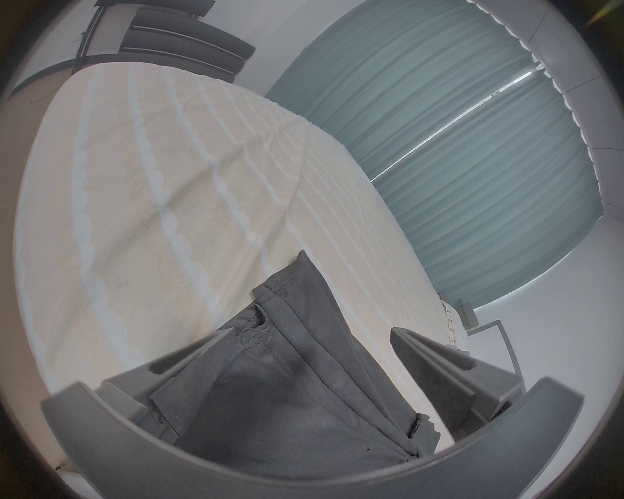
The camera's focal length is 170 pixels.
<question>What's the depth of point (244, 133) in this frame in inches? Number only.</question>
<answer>10.7</answer>
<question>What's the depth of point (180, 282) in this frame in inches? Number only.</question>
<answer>4.3</answer>
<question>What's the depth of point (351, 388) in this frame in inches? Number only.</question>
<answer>6.3</answer>
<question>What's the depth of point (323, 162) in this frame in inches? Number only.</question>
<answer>20.3</answer>
